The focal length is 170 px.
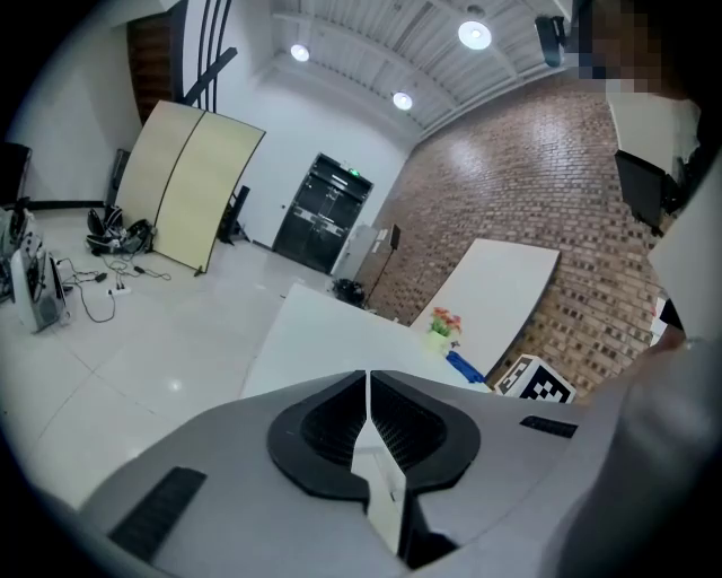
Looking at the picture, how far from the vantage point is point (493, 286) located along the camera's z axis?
121.5 centimetres

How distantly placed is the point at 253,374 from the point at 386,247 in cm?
369.0

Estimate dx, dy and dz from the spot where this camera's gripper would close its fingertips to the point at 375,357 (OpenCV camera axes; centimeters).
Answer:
(2.1, 13.0, 31.1)

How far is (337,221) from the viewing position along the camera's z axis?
5000 mm

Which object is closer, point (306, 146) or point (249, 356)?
point (249, 356)

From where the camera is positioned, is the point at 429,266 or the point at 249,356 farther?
the point at 429,266

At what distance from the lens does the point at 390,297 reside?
9.182ft

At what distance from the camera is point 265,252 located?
4.231 metres

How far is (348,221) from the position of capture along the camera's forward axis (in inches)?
200.23

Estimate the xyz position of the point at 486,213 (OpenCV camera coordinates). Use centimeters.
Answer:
(144.0, -85.3, 165.4)

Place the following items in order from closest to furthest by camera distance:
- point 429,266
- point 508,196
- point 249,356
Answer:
1. point 249,356
2. point 508,196
3. point 429,266

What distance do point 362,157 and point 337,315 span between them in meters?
5.675

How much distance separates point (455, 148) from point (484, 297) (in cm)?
333.6

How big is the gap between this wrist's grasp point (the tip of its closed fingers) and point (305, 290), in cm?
59.2

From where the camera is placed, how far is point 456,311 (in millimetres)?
1383

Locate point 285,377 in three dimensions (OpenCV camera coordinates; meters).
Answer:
(-0.120, 0.140, 0.231)

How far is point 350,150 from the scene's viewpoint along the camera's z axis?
4344 millimetres

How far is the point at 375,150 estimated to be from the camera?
4.534m

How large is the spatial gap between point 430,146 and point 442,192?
253.8cm

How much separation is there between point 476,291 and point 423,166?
3.822m

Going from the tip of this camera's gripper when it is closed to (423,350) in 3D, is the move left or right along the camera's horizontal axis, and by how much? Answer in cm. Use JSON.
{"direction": "right", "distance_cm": 23.3}

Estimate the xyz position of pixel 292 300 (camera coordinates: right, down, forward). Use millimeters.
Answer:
(-220, 44, 505)

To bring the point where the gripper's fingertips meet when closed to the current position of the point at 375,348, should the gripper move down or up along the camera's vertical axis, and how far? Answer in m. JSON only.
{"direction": "down", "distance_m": 0.124}

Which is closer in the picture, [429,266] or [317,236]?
[429,266]

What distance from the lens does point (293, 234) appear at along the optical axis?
4716 mm

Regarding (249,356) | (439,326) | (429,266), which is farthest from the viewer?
(429,266)

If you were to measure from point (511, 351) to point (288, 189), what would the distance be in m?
5.630
